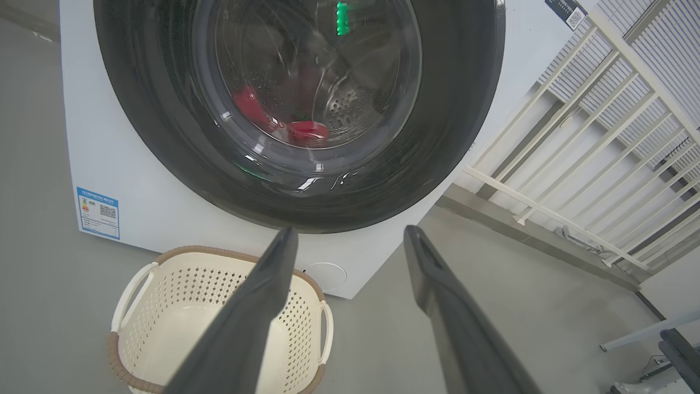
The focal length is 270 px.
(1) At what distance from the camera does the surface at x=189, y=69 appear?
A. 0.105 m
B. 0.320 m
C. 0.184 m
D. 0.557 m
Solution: B
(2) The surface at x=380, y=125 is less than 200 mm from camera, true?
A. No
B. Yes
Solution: A
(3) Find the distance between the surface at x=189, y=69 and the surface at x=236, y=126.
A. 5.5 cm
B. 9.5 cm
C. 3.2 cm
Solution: B
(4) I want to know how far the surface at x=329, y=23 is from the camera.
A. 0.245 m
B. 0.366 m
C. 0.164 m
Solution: B
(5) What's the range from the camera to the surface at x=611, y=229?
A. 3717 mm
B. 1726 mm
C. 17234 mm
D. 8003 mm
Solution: B
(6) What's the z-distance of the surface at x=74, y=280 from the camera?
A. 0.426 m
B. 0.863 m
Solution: A
